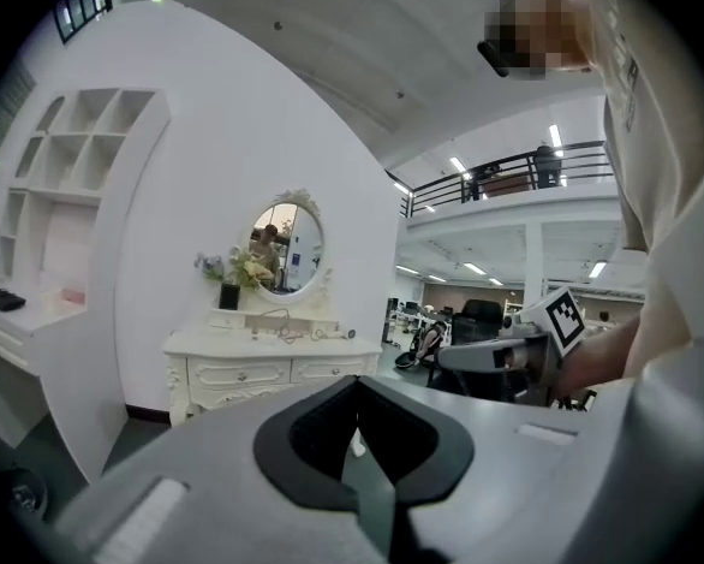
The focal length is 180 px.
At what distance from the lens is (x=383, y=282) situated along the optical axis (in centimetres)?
159.6

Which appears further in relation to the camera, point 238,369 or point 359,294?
point 359,294

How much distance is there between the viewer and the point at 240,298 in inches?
37.35

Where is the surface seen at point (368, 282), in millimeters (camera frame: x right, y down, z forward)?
(134, -1, 1483)

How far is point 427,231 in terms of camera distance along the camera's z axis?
12.691ft

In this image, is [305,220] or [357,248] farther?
[357,248]

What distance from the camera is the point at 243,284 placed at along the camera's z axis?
89.0 cm

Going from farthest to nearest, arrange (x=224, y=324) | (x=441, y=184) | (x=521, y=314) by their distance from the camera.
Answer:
1. (x=441, y=184)
2. (x=224, y=324)
3. (x=521, y=314)

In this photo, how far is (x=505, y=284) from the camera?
200.14 inches

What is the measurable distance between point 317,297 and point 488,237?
12.084 ft

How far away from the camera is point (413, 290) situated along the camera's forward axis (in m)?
6.20

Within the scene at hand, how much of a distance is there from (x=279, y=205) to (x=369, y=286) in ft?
2.98

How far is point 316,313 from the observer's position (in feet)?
4.01

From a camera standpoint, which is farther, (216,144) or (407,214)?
(407,214)

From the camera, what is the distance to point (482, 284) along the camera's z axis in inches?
211.52

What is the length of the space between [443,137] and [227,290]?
5346 millimetres

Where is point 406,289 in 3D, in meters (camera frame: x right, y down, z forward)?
(1.891, 0.245, 6.085)

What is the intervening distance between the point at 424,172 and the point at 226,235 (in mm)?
6068

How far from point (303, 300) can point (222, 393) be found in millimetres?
713

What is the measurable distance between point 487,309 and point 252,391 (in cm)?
187.1

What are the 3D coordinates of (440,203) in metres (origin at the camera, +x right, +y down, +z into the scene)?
(2.016, -1.816, 3.737)

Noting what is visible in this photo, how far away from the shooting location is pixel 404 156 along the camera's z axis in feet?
14.39

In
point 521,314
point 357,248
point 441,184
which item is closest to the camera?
point 521,314
